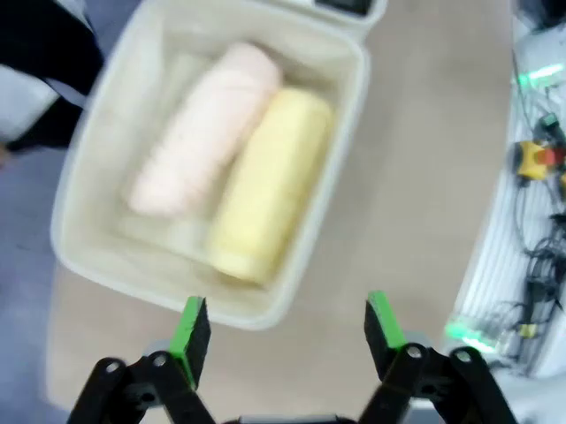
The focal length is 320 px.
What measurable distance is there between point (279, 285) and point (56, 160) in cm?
113.9

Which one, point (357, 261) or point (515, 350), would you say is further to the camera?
point (515, 350)

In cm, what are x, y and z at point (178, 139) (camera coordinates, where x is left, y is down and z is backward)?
(10.6, -7.9, -31.0)

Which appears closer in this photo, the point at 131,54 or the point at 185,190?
the point at 131,54

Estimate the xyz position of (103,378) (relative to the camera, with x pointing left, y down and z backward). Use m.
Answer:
(0.056, 0.051, -0.081)

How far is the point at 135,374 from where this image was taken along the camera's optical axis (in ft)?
0.286

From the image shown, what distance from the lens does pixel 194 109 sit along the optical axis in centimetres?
31.2

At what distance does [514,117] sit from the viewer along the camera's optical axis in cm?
61.2

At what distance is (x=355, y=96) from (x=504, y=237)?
1.969 feet

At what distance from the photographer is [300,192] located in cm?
33.1

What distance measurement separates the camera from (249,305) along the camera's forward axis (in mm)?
296

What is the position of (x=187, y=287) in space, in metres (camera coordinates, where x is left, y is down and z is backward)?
(0.090, 0.067, -0.292)

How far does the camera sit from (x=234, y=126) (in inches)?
12.64

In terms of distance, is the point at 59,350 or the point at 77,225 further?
the point at 59,350

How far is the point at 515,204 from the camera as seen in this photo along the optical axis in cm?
62.5

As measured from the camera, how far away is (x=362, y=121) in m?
0.407

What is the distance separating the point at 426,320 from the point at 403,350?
41.1cm

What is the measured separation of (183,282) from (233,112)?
17.9cm

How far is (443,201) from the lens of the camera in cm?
43.4

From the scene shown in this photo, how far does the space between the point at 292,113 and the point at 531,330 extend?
2.729 ft

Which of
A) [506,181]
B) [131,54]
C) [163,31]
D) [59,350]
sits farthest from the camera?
[506,181]

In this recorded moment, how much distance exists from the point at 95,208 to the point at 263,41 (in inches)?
9.86

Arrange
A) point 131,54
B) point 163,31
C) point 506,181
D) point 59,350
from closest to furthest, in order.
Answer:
1. point 131,54
2. point 163,31
3. point 59,350
4. point 506,181
